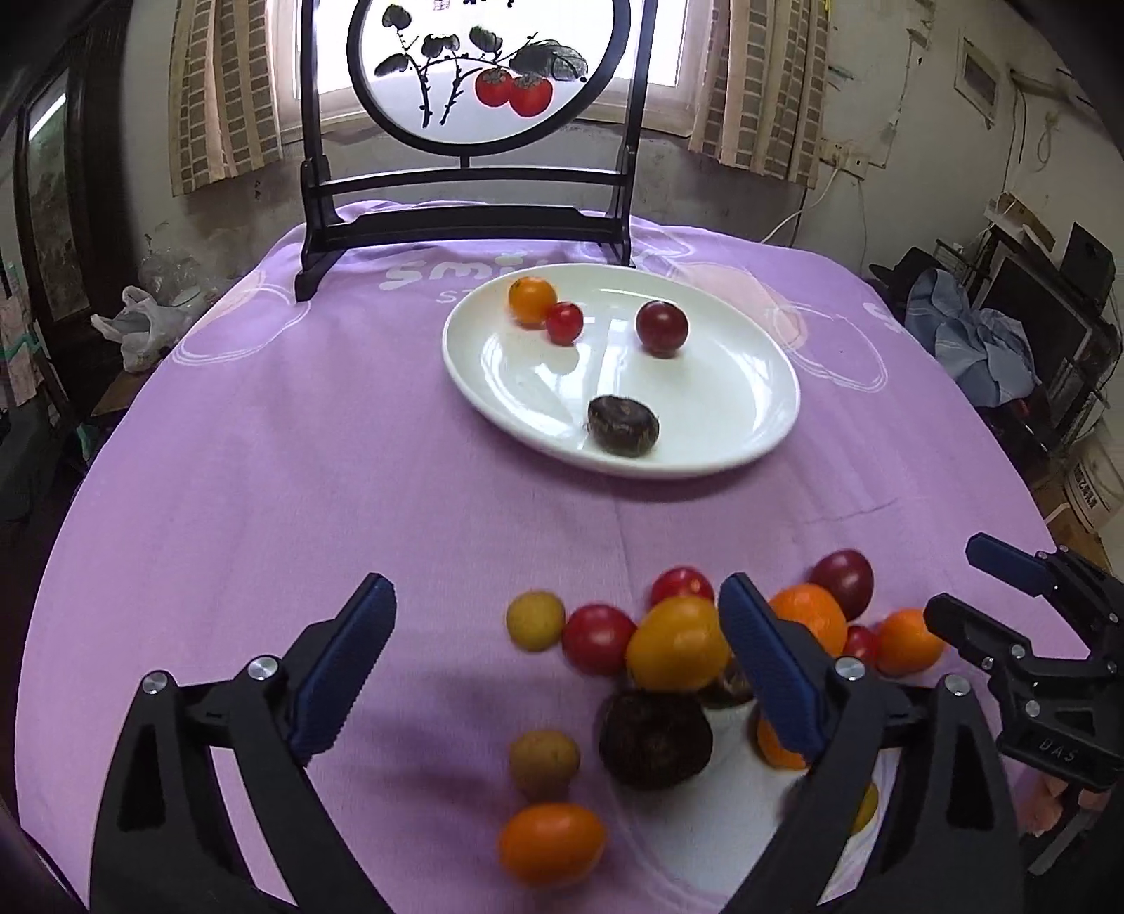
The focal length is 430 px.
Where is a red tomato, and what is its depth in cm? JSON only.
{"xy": [598, 633], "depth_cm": 16.2}
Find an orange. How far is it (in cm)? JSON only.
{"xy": [806, 604], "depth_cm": 15.8}
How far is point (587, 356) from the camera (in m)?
0.318
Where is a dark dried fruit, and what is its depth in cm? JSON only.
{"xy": [622, 423], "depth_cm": 23.4}
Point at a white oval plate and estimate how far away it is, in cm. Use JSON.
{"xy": [723, 398], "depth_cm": 29.8}
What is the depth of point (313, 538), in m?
0.200
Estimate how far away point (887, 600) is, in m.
0.199
